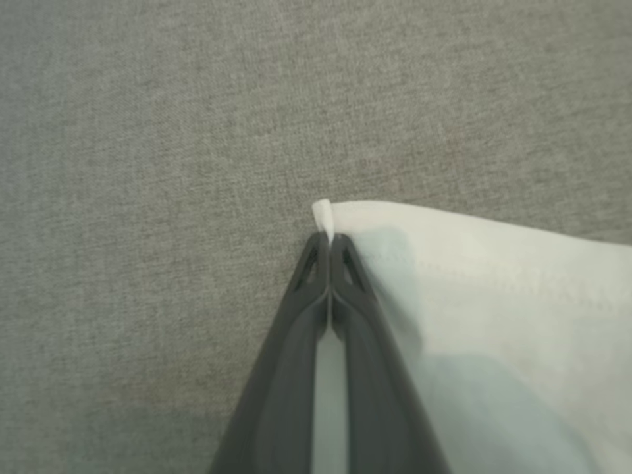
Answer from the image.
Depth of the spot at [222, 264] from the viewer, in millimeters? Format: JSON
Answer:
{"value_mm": 97}
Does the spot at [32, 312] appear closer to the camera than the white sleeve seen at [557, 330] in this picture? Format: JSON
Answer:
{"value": false}
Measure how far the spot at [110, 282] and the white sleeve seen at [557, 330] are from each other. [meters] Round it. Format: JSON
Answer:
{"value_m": 0.13}
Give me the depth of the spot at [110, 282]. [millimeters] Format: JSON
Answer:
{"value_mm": 103}
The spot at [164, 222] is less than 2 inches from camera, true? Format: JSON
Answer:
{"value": false}
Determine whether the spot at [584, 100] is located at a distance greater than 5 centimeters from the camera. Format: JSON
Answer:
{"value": true}
